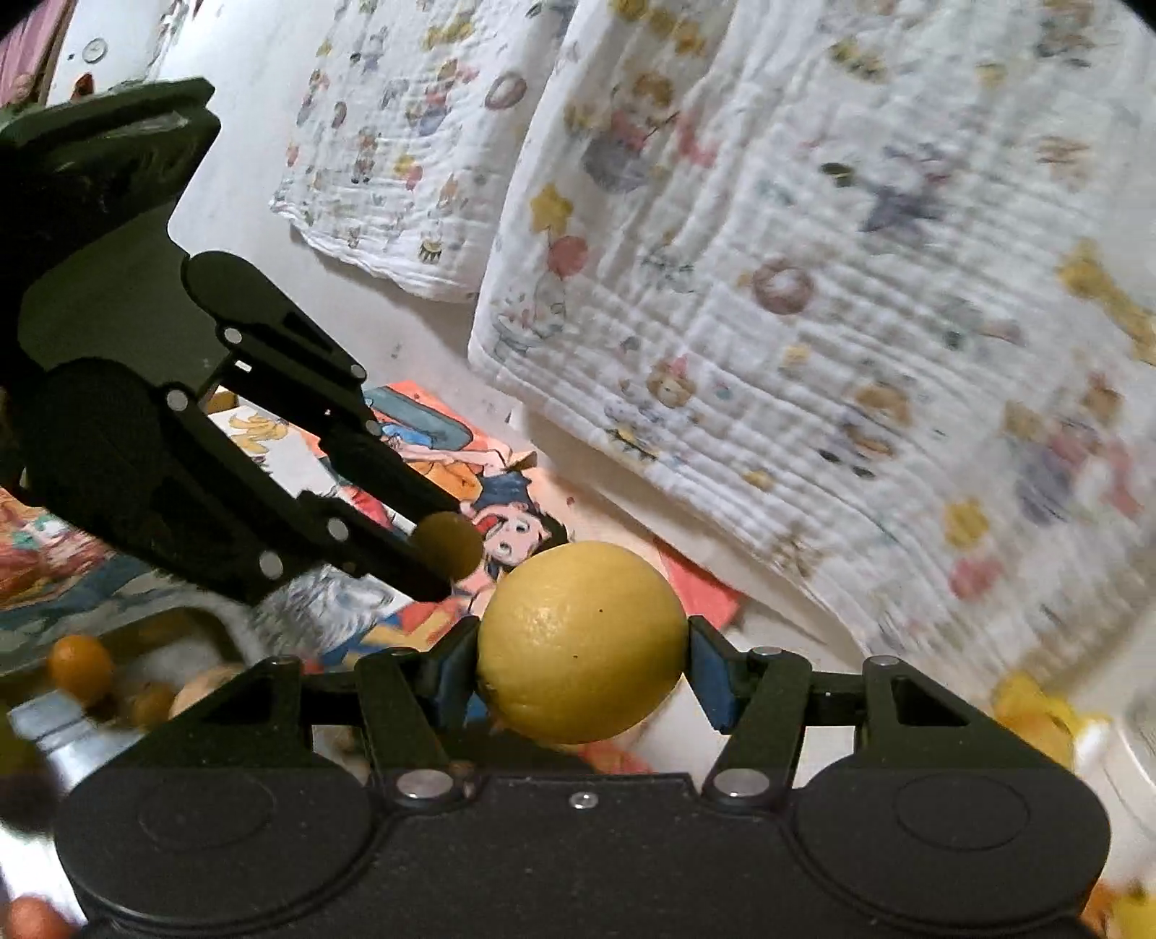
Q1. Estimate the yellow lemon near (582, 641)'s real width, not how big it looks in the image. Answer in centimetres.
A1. Roughly 5.4 centimetres.

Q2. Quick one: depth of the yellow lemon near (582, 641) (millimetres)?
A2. Roughly 118 millimetres.

